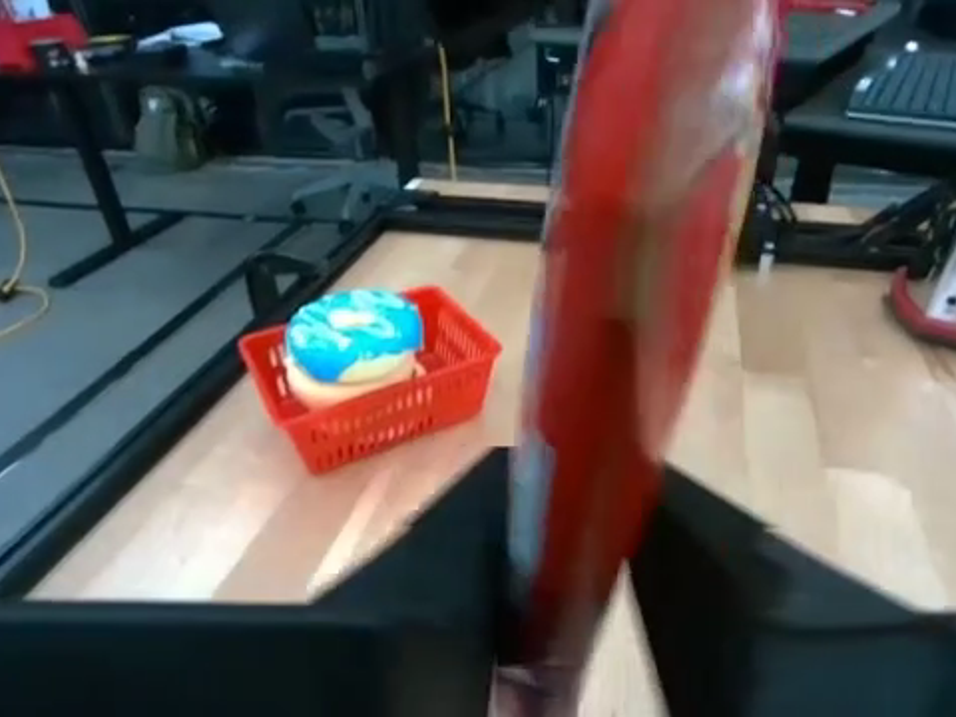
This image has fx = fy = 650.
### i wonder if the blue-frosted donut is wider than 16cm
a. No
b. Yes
a.

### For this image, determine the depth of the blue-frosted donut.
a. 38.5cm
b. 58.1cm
a.

